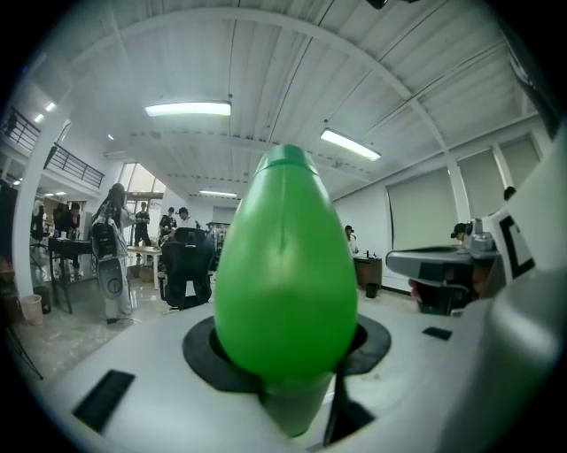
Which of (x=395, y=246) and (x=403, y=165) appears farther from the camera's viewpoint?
(x=395, y=246)

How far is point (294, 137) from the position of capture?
212.5 centimetres

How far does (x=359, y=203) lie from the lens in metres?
3.807

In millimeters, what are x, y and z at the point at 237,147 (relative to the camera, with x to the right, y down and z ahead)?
(-859, -1445, 2136)

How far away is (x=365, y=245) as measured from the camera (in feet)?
11.555

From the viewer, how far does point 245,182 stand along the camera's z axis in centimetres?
392.0

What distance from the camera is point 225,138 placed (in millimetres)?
2028

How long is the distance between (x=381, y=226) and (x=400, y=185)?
45.88 inches

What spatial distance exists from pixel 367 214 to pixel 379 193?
698 mm

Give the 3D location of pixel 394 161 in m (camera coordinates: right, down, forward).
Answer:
(2.492, -1.507, 2.383)

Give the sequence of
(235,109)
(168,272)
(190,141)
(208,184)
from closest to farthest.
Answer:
(168,272) → (235,109) → (190,141) → (208,184)

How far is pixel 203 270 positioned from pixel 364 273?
133.88 inches

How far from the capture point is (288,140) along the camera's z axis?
86.30 inches

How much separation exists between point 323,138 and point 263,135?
1060mm

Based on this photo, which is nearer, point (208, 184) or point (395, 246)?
point (395, 246)

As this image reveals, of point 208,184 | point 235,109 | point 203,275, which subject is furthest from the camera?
point 208,184

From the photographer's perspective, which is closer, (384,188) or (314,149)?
(314,149)

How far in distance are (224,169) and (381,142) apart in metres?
3.574

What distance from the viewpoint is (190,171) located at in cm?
309.4

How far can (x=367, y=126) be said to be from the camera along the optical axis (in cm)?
168.1

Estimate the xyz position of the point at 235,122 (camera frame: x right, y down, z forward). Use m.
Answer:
(-0.805, -1.681, 1.752)

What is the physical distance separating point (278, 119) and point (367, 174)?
2.603 metres

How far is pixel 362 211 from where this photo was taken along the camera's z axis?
3.678 meters
